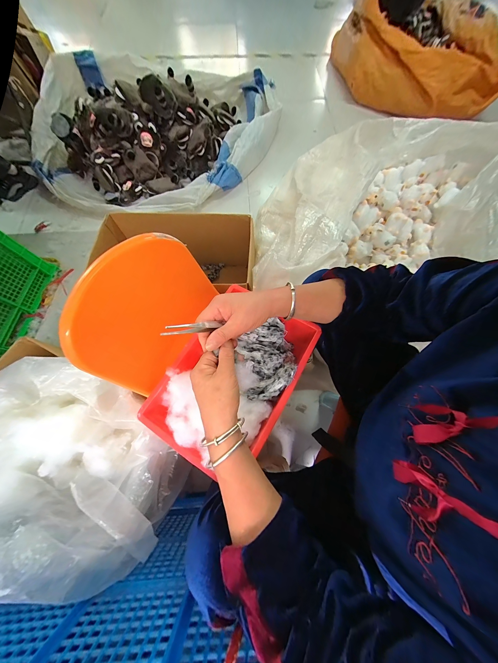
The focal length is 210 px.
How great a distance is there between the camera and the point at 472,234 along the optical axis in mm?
832

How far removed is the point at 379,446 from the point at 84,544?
0.507 m

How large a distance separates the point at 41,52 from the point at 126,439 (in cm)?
204.7

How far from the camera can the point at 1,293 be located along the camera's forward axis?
0.780 m

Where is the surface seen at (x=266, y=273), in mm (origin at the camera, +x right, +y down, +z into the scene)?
(47, -160, 580)

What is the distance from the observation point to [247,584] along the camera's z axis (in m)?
0.215

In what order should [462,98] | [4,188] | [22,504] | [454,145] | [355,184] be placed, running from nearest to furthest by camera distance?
1. [22,504]
2. [355,184]
3. [454,145]
4. [4,188]
5. [462,98]

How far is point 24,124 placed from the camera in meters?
1.098

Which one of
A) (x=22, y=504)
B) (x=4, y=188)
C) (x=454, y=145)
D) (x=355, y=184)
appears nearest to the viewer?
(x=22, y=504)

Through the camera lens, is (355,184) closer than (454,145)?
Yes

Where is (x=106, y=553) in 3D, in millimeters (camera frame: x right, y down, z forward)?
(-243, 379, 360)

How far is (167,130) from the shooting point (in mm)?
1070

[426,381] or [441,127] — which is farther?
[441,127]

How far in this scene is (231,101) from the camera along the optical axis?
4.242 feet

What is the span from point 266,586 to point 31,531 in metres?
0.390

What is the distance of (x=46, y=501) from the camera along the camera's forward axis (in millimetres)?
386

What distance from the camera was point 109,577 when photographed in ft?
1.169

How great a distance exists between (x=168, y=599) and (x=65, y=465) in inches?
12.56

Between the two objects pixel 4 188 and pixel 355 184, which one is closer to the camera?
pixel 355 184

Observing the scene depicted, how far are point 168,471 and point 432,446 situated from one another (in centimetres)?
48.8

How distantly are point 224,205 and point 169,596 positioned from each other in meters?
1.373

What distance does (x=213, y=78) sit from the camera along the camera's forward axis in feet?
3.847

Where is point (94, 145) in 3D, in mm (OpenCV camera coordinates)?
(-737, -889, 1010)
